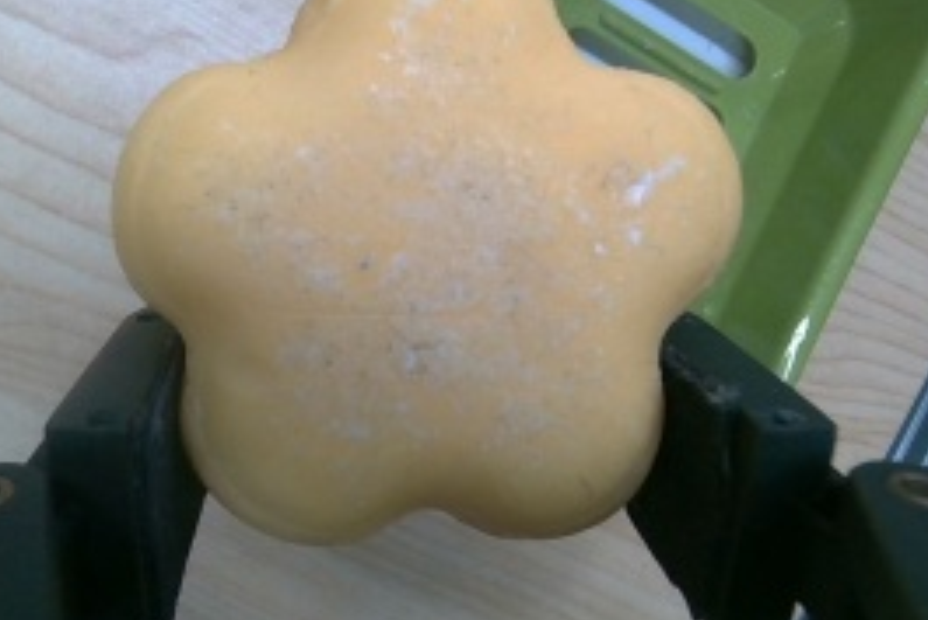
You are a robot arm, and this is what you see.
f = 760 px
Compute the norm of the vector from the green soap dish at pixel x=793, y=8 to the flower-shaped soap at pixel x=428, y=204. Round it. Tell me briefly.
About 14 cm, straight-line.
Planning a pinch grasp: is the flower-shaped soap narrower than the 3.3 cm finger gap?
no
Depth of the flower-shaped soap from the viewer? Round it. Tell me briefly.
It's roughly 7 cm from the lens.
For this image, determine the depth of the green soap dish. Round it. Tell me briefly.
Estimated at 17 cm.
